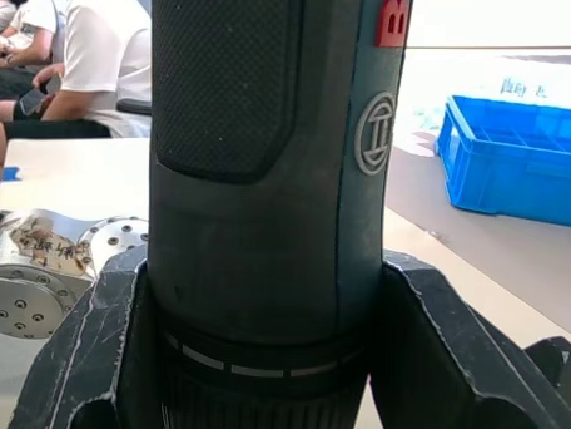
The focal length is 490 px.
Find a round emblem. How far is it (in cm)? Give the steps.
Position in the image: (372, 133)
Endpoints: (369, 175), (377, 94)
Size in pixels = √((377 − 369)² + (175 − 94)²) = 81 px
True size ≈ 1.1 cm
Depth = focal length × true size / size in pixels = 490 × 1.1 / 81 = 6.7 cm
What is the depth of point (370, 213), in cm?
6.9
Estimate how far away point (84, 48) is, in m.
1.310
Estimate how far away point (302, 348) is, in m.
0.071
